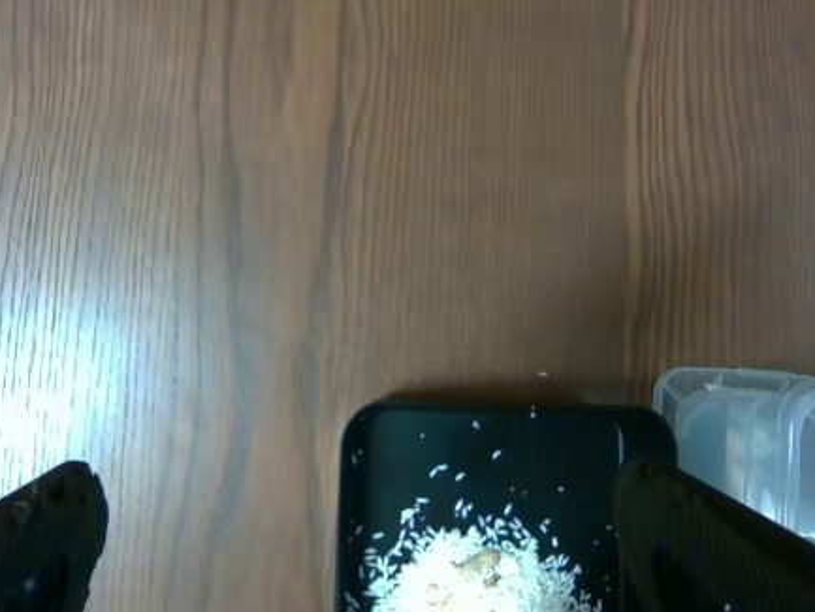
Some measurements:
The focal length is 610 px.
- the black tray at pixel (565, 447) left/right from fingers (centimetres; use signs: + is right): 12.9
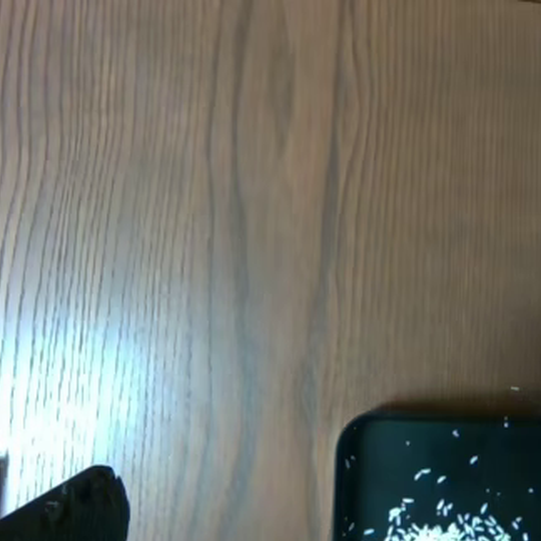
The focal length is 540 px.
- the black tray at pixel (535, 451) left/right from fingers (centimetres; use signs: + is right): 12.9
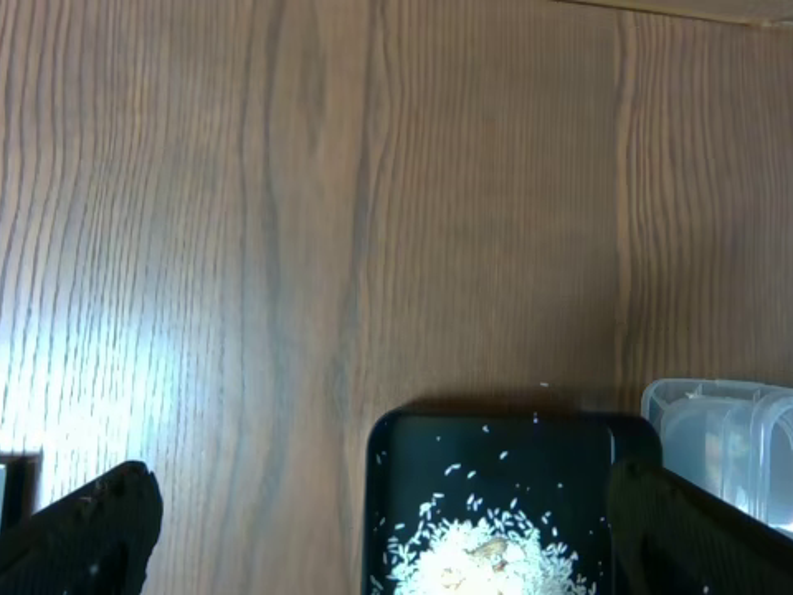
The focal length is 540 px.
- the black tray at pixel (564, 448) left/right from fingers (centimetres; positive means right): 12.8
